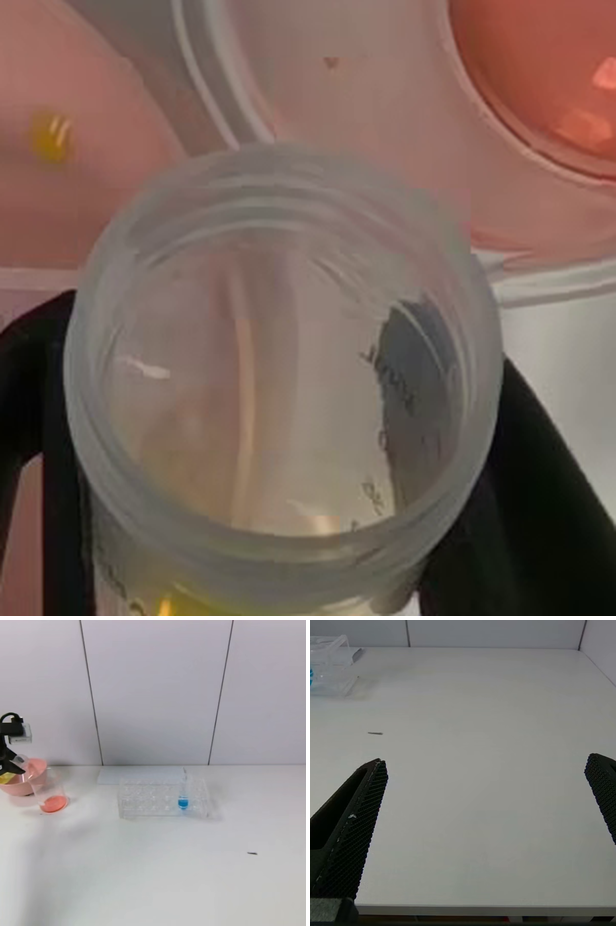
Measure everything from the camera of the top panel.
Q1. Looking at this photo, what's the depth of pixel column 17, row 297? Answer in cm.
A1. 25.2 centimeters.

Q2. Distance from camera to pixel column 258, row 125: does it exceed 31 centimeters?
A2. No.

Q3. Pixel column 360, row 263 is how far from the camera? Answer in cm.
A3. 11.1 centimeters.

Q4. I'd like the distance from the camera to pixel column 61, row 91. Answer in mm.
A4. 264 millimeters.

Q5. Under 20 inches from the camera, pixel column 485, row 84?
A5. Yes.

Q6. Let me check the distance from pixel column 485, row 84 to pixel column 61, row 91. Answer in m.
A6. 0.082 meters.

